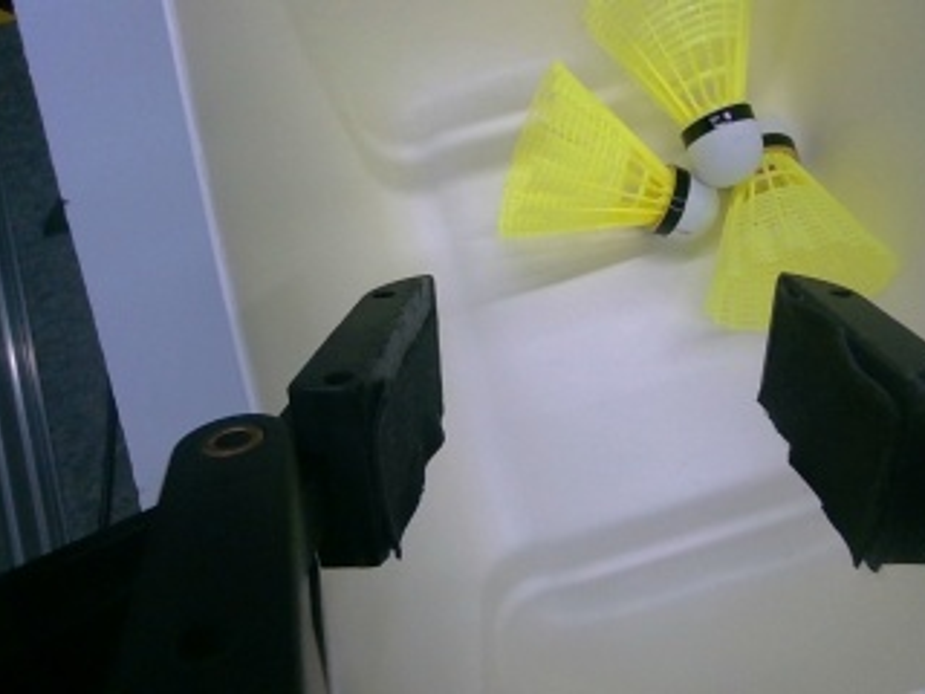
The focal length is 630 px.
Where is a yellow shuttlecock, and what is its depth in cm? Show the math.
Position in the image: (793, 232)
Endpoints: (710, 314), (837, 200)
Size in pixels = √((837 − 710)² + (314 − 200)²) = 171 px
Actual size ≈ 5.9 cm
Depth = focal length × actual size / size in pixels = 630 × 5.9 / 171 = 21.7 cm
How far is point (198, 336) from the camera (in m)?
0.258
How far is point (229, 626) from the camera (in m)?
0.052
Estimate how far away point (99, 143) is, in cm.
26.3
